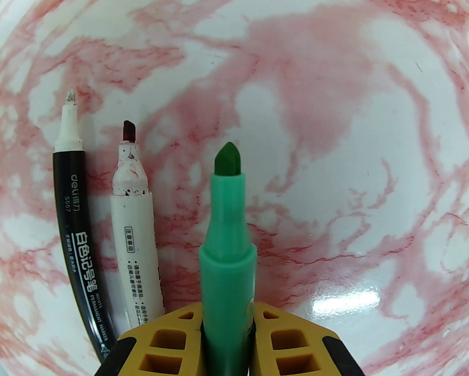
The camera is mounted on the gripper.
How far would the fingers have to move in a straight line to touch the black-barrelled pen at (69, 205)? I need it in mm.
69
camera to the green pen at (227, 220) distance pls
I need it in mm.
55
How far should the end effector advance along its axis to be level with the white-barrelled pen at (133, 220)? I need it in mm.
6
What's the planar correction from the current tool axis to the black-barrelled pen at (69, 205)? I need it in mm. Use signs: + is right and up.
(-55, 41)
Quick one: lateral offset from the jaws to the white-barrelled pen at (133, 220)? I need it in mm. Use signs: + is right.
-26
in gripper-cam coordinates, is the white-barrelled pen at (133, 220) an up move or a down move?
up
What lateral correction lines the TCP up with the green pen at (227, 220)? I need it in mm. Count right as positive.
4
